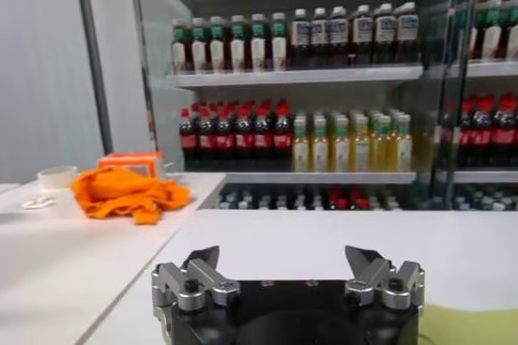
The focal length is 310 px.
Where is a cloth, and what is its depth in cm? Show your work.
Position in the image: (113, 192)
Edges: (72, 187), (185, 204)
Size in the image = √((185 − 72)² + (204 − 187)²) = 114 px
Physical size ≈ 23.5 cm
Distance = focal length × physical size ÷ size in the image = 310 × 23.5 ÷ 114 = 63.9 cm
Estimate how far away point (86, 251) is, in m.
0.502
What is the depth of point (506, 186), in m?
1.248
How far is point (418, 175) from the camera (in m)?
1.052
